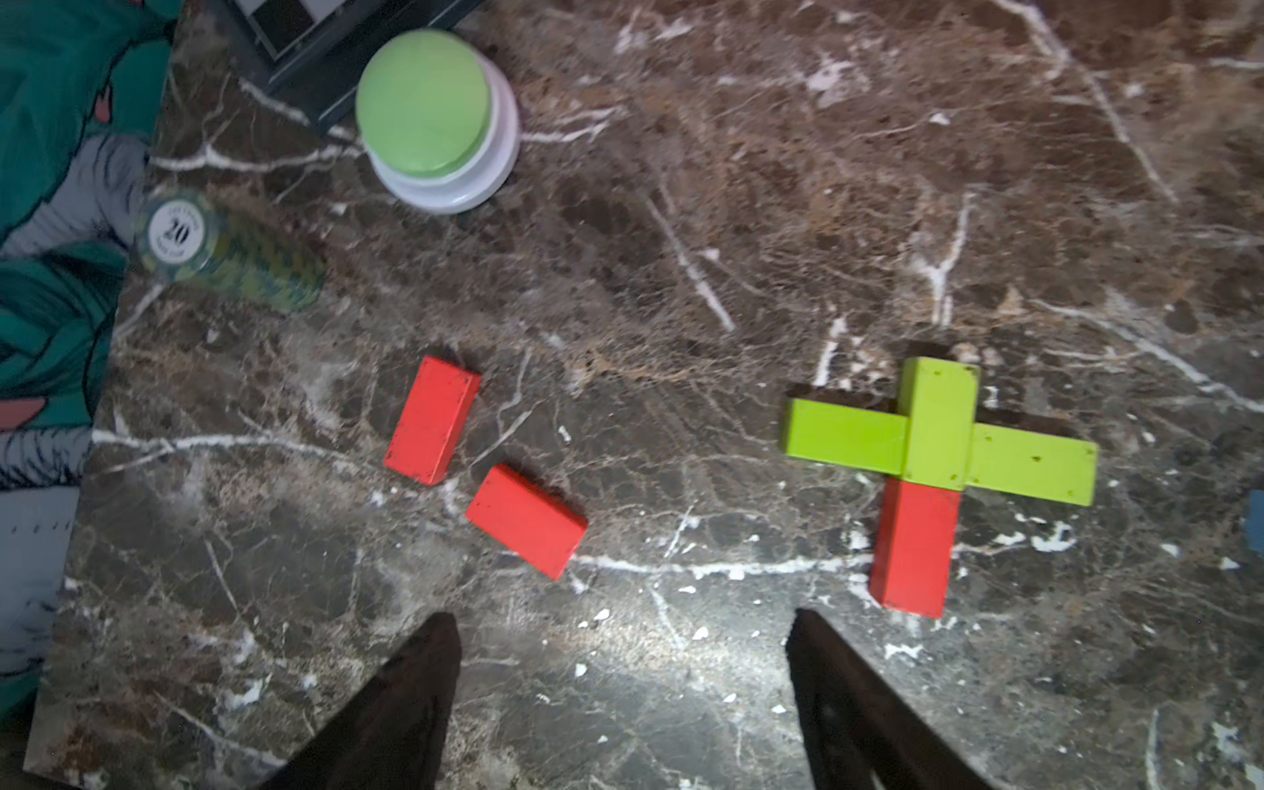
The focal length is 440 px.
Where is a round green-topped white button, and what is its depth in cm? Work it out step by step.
Position in the image: (423, 100)
Edges: (356, 103), (490, 103)
Size in pixels = 490 - 356 = 134 px
True size: about 7.0 cm
Distance from the camera = focal length * true size / size in pixels = 440 * 7.0 / 134 = 23.0 cm
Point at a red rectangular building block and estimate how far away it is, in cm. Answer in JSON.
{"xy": [919, 508], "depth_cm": 22.3}
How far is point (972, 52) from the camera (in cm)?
24.3
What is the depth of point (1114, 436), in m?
0.232
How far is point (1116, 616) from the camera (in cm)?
22.8
